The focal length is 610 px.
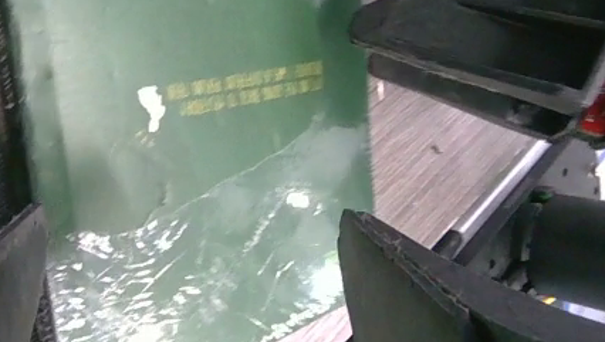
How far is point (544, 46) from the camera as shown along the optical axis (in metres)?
0.208

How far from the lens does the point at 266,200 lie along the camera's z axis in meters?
0.227

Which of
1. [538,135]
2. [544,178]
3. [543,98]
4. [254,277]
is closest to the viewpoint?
[543,98]

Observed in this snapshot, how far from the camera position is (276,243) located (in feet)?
0.766

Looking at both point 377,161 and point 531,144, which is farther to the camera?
point 531,144

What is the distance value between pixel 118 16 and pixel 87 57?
0.053 feet

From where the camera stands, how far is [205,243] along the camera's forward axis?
20.8 centimetres

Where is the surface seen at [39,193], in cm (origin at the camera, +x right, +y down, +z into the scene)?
(-7.3, 0.7, 16.2)

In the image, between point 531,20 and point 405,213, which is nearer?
point 531,20

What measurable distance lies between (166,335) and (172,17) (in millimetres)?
104

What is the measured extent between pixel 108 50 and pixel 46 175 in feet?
0.134

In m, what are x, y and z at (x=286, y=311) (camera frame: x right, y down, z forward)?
(-0.007, 0.054, 0.241)

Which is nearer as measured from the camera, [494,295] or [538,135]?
[494,295]

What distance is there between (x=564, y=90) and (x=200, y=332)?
139 millimetres

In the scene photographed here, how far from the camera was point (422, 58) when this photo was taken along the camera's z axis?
21.7 cm

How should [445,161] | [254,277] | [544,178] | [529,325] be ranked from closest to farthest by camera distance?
1. [529,325]
2. [254,277]
3. [445,161]
4. [544,178]

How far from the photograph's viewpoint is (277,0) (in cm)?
22.0

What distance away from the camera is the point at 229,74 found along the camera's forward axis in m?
0.207

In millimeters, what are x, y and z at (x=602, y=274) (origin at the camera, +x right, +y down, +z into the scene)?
(157, 55, 356)

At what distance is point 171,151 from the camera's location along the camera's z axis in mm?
193

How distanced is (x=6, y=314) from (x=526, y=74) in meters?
0.170

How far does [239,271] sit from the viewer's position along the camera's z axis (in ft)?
0.726

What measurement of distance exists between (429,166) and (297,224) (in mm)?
116
